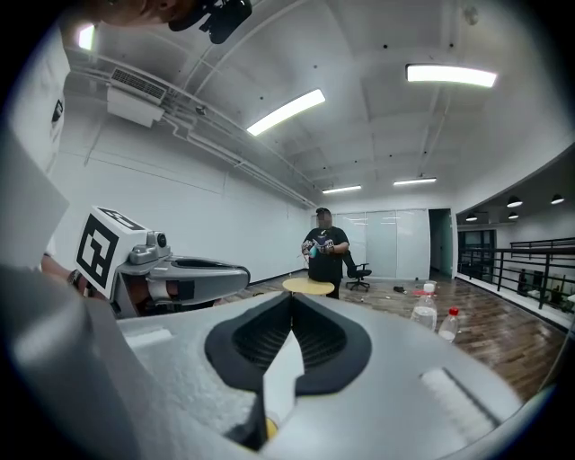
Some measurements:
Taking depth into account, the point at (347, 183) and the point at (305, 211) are one hundred ninety-seven centimetres apart.
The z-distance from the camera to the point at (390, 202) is three hundred ninety-seven centimetres.
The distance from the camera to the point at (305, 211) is five hundred fifty-two centimetres.
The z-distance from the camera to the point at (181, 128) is one hundred forty-five centimetres.
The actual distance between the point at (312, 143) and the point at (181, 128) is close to two hundred seventy-six centimetres.
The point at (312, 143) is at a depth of three hundred three centimetres.
